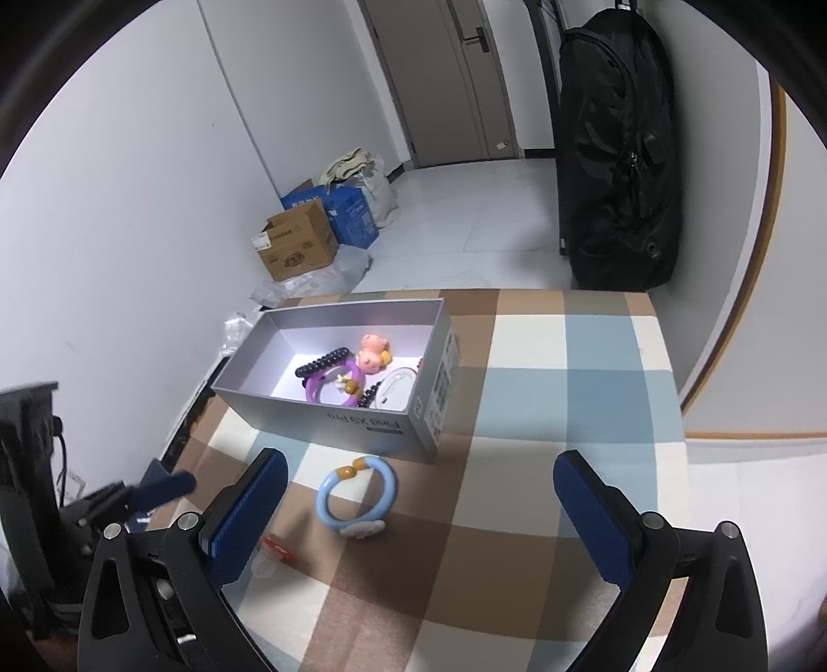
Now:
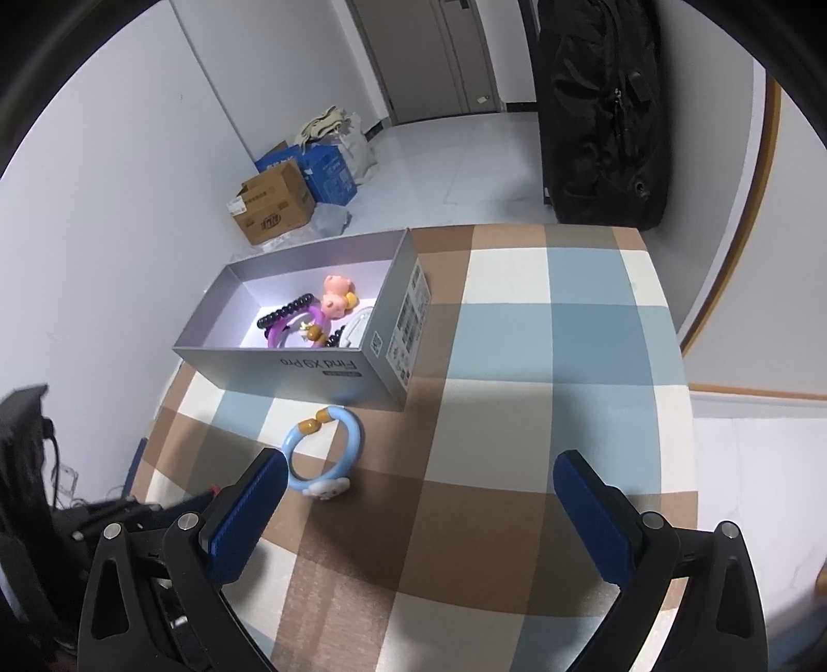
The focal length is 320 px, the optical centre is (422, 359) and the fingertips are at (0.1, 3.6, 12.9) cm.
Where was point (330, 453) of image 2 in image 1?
[365, 498]
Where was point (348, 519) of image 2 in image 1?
[380, 556]
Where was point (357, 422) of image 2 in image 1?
[392, 471]
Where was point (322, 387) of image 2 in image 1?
[360, 438]
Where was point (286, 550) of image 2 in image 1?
[320, 582]
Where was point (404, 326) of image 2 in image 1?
[438, 389]
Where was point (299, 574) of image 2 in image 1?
[330, 603]
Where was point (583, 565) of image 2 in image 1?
[587, 596]
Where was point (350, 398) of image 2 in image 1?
[386, 449]
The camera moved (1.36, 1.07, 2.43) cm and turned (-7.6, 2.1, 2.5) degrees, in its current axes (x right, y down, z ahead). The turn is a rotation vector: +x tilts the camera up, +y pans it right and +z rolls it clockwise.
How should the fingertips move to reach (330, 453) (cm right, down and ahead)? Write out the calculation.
Match in image 1: (365, 498)
Lens distortion: small
Without the rotation = (365, 498) rotated by (7.6, -2.1, -2.5) degrees = (361, 453)
Shift in x = 361 - 330 = 31 px
Pixels from centre = 361 - 422 = -61 px
Depth = (focal length * move right - pixels from centre * move ahead) / shift = (320 * 1.36 - (-61) * 2.43) / 31 = (435.2 - (-148.23)) / 31 = 583.43 / 31 = 18.8 cm
Right of the camera ~ -5.8 cm
Down from the camera ~ 5.9 cm
Offset = (right, down, depth) - fingertips = (-5.8, 5.9, 18.8) - (0.1, 3.6, 12.9) = (-5.9, 2.3, 5.9) cm
Between the fingers? no
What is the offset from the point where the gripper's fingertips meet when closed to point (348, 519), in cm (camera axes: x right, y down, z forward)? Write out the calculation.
Match in image 1: (380, 556)
Lens distortion: too large to triangulate
Estimated depth ~ 15.5 cm
Right of the camera ~ -4.0 cm
Down from the camera ~ 8.7 cm
Offset = (right, down, depth) - fingertips = (-4.0, 8.7, 15.5) - (0.1, 3.6, 12.9) = (-4.1, 5.1, 2.6) cm
Between the fingers? no
